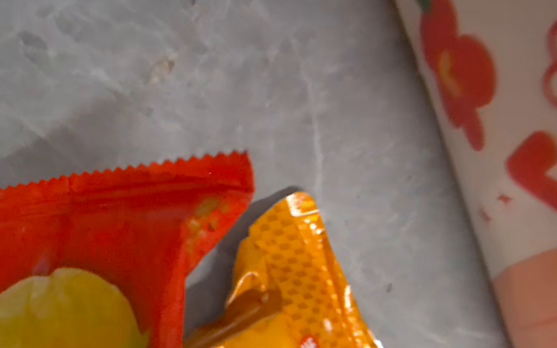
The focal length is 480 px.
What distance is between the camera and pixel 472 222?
0.555 feet

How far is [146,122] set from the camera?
137 millimetres

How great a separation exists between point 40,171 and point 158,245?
0.06 metres

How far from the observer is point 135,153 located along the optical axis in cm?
13.4

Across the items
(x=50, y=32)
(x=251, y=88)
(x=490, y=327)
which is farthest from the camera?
(x=490, y=327)

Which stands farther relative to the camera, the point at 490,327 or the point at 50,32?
the point at 490,327

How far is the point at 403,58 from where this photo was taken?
17.0cm

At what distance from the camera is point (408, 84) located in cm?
17.0

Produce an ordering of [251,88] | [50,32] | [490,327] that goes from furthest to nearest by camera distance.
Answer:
1. [490,327]
2. [251,88]
3. [50,32]

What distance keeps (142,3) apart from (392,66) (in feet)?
0.25

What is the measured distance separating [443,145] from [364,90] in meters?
0.03

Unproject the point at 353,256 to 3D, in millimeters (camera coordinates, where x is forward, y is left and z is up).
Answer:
(157, -20, -24)

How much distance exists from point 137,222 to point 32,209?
3.2cm

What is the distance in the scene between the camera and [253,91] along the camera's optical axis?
0.15 m

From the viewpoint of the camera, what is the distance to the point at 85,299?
9.1 centimetres

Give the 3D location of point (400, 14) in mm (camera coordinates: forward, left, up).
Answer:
(169, -31, 41)

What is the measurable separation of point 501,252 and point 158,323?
0.336ft

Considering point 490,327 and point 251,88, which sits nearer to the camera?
point 251,88

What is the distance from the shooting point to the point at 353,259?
0.515ft

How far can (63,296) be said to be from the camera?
0.09 m

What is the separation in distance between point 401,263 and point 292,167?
0.143 feet

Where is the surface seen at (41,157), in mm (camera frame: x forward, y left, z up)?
(124, 64, 6)
